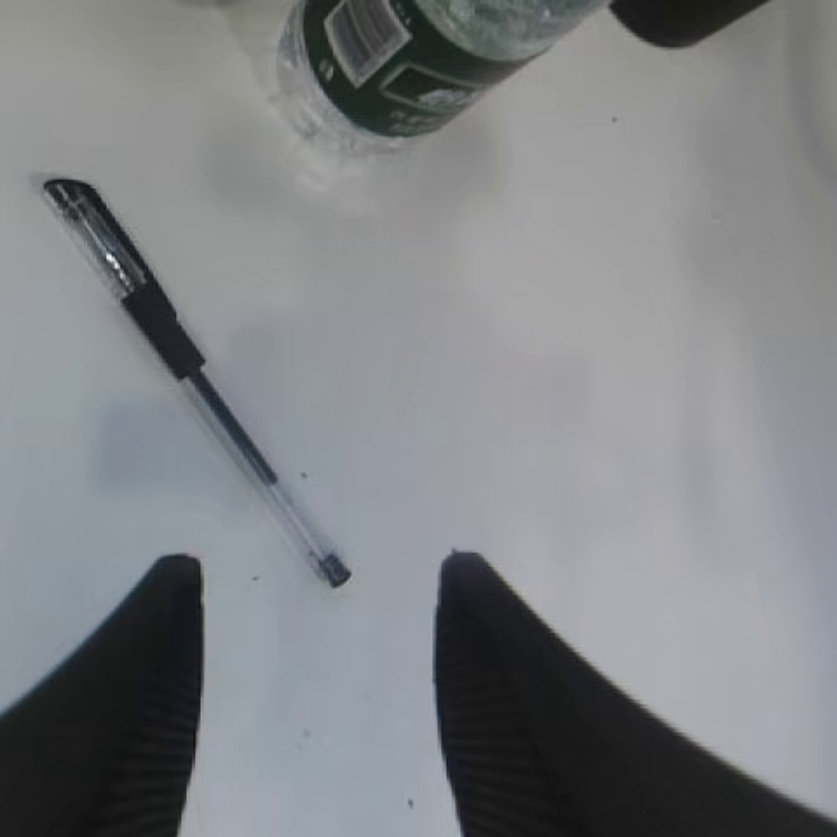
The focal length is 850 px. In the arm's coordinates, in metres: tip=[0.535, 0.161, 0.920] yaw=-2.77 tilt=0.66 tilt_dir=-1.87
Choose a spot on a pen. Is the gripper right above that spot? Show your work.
Pen: pixel (128, 278)
Spot straight below the gripper: (97, 556)
Offset right in the image ≈ 0.004 m
Offset up in the image ≈ 0.082 m
Image right, in the arm's axes = (cos(yaw), sin(yaw)) = (cos(-2.77), sin(-2.77)) = (-0.932, -0.363)
Image up, in the arm's axes = (-sin(yaw), cos(yaw)) = (0.363, -0.932)
Move = offset right * image right + offset up * image up = 0.004 * (-0.932, -0.363) + 0.082 * (0.363, -0.932) = (0.026, -0.078) m
Target = tip + move = (0.535, 0.161) + (0.026, -0.078) = (0.561, 0.083) m
Length of the move = sqrt(0.026^2 + (-0.078)^2) = 0.082 m
Lined up (within 0.02 m)? 0.082 >= 0.02, so no
